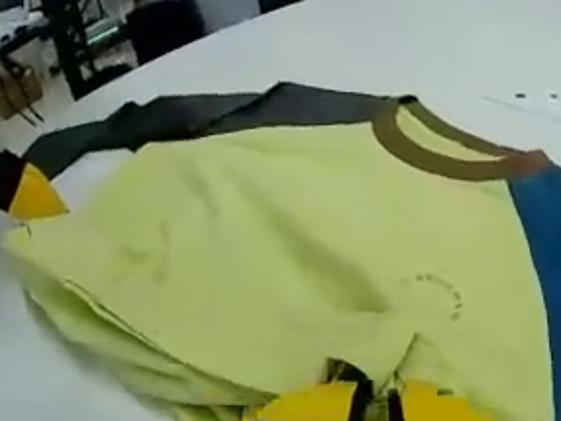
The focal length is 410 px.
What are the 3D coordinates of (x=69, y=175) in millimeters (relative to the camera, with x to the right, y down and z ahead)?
(-202, -31, 356)

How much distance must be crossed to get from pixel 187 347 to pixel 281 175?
144mm

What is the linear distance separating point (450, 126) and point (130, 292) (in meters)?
0.248

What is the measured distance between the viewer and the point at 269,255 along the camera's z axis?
22.5cm

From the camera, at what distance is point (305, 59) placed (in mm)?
452

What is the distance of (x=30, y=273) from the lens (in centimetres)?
19.9

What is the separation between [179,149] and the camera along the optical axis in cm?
32.8

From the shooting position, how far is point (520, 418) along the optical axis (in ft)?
0.396

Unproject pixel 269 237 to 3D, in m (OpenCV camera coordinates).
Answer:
(-0.006, 0.016, 0.235)

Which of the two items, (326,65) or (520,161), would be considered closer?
(520,161)

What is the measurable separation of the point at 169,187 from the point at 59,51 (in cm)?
59.4

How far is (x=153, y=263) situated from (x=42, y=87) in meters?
4.178

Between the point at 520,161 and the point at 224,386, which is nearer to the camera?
the point at 224,386

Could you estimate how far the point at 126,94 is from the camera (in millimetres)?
483

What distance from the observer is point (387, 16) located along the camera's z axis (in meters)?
0.557

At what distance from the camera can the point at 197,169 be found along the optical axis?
302 mm

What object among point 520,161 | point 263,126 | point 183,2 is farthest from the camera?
point 183,2

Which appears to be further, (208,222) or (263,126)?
(263,126)

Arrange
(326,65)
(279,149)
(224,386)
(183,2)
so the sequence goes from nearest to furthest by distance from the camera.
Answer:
(224,386) → (279,149) → (326,65) → (183,2)

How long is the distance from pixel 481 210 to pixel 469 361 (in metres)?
0.101

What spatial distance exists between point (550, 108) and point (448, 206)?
17.2 cm

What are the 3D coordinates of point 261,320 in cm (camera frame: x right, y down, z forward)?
(-0.9, 4.9, 18.4)

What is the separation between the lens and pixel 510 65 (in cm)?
37.0
